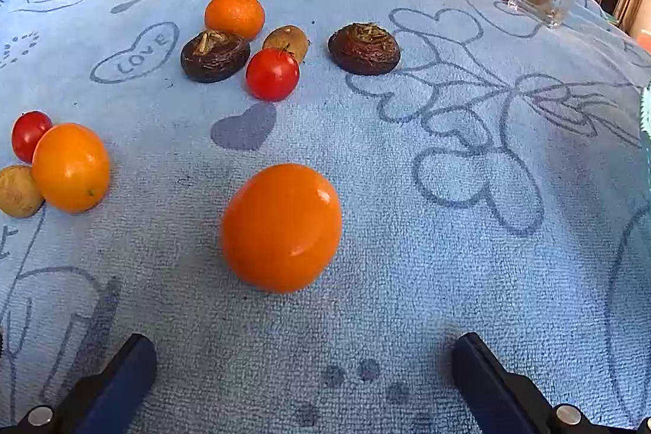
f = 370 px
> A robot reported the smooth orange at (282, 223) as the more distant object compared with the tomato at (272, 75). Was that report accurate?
No
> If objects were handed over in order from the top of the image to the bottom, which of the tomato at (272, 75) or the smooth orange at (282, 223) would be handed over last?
The smooth orange
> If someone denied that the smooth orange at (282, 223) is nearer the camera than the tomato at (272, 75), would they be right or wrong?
Wrong
